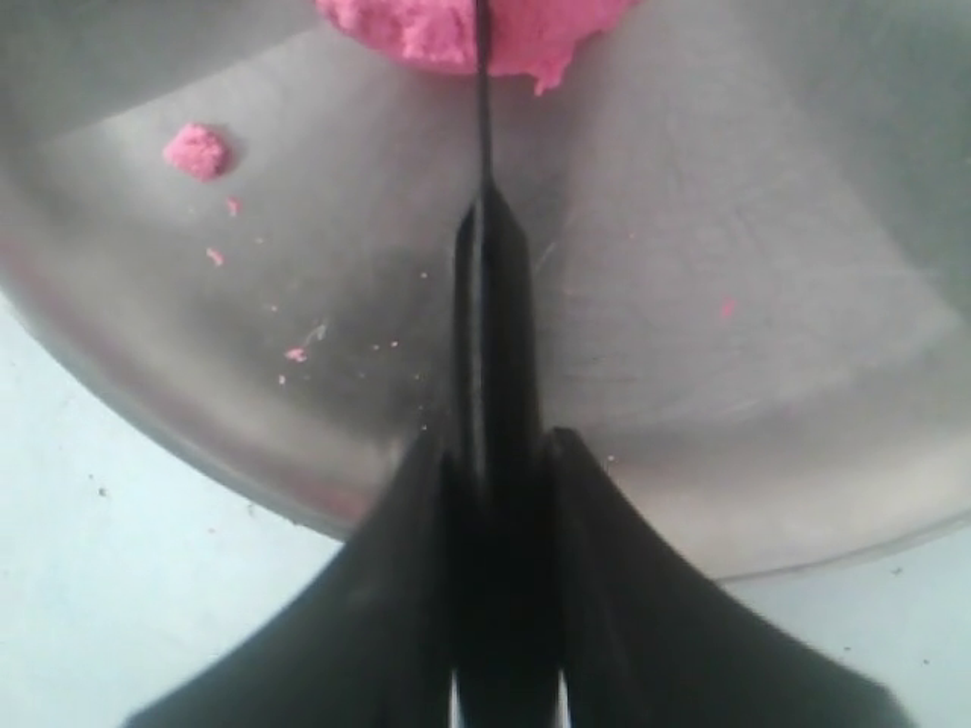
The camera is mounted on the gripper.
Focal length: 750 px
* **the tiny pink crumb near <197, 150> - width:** 0.011 meters
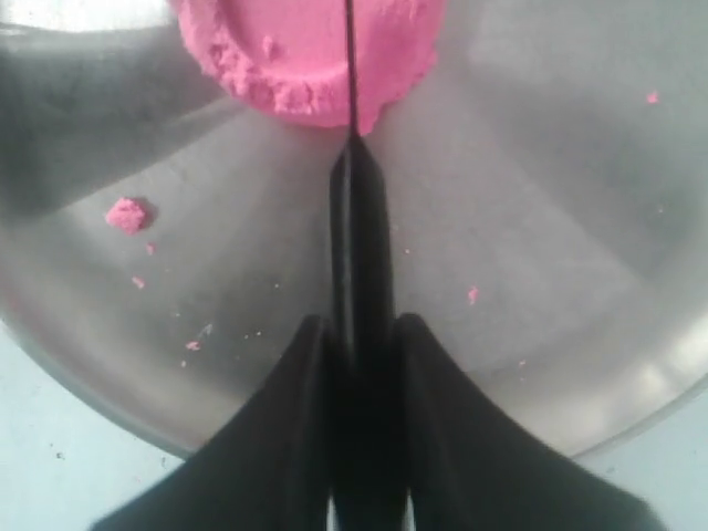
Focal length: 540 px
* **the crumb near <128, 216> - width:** 0.010 meters
